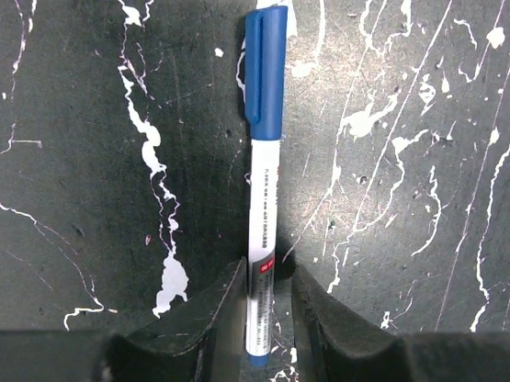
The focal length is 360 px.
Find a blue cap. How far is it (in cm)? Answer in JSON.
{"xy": [265, 23], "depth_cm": 10.8}
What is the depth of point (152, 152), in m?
0.128
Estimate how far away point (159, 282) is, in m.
0.148
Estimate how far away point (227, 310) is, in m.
0.099
